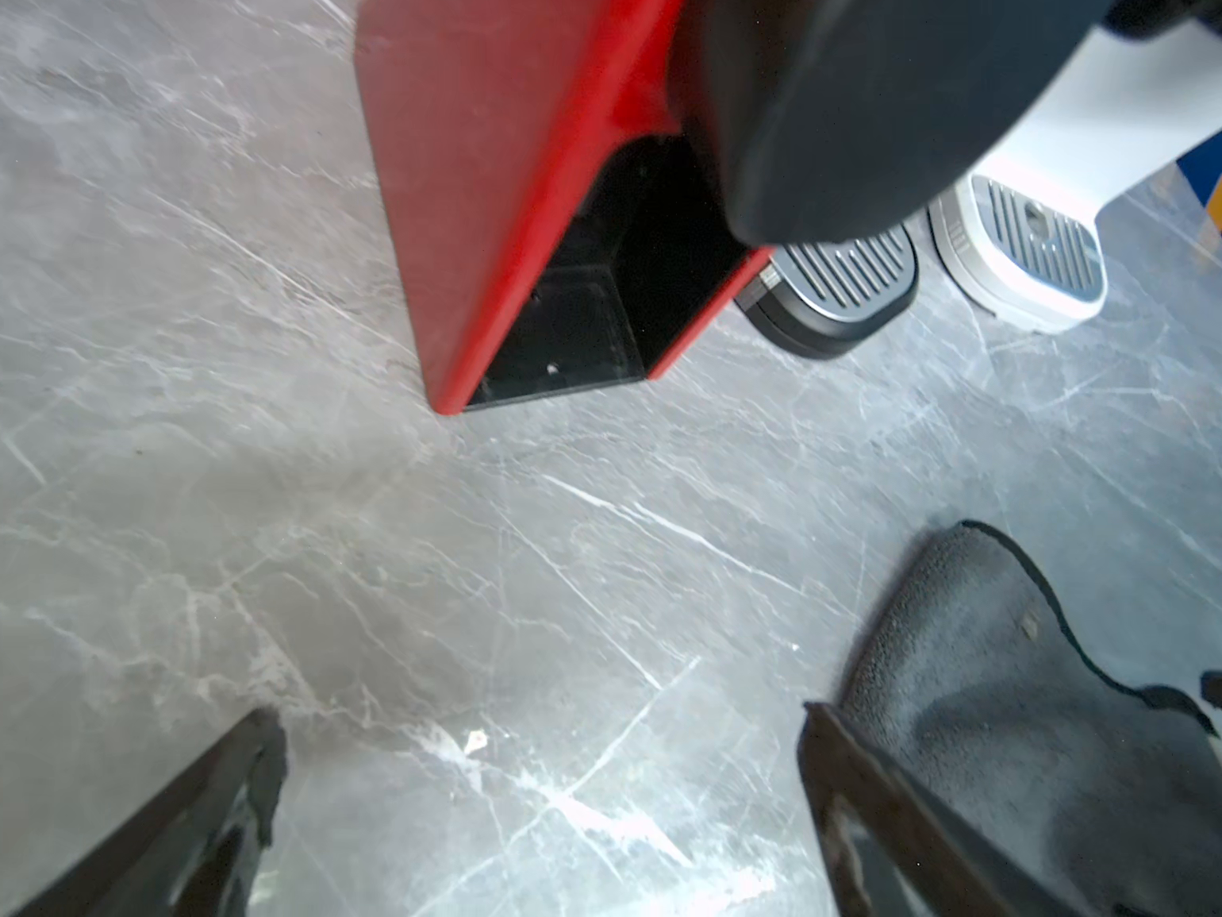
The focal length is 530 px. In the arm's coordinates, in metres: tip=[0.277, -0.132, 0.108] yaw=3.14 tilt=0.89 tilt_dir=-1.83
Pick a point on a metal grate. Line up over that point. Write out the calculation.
Metal grate: pixel (1050, 247)
Going straight down, the gripper lands at: (460, 701)
Offset right in the image ≈ 0.355 m
Offset up in the image ≈ 0.238 m
Image right, in the arm's axes = (cos(yaw), sin(yaw)) = (cos(3.14), sin(3.14)) = (-1.000, 0.002)
Image up, in the arm's axes = (-sin(yaw), cos(yaw)) = (-0.002, -1.000)
Move = offset right × image right + offset up × image up = 0.355 × (-1.000, 0.002) + 0.238 × (-0.002, -1.000) = (-0.355, -0.237) m
Target = tip + move = (0.277, -0.132) + (-0.355, -0.237) = (-0.078, -0.369) m
Length of the move = √((-0.355)² + (-0.237)²) = 0.427 m
Lined up already (within 0.02 m)? 0.427 ≥ 0.02, so no
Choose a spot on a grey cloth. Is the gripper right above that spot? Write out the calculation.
Grey cloth: pixel (1082, 776)
Going straight down, the gripper lands at: (460, 701)
Offset right in the image ≈ 0.245 m
Offset up in the image ≈ -0.030 m
Image right, in the arm's axes = (cos(yaw), sin(yaw)) = (cos(3.14), sin(3.14)) = (-1.000, 0.002)
Image up, in the arm's axes = (-sin(yaw), cos(yaw)) = (-0.002, -1.000)
Move = offset right × image right + offset up × image up = 0.245 × (-1.000, 0.002) + (-0.030) × (-0.002, -1.000) = (-0.245, 0.030) m
Target = tip + move = (0.277, -0.132) + (-0.245, 0.030) = (0.032, -0.102) m
Length of the move = √((-0.245)² + 0.030²) = 0.247 m
Lined up (within 0.02 m)? 0.247 ≥ 0.02, so no
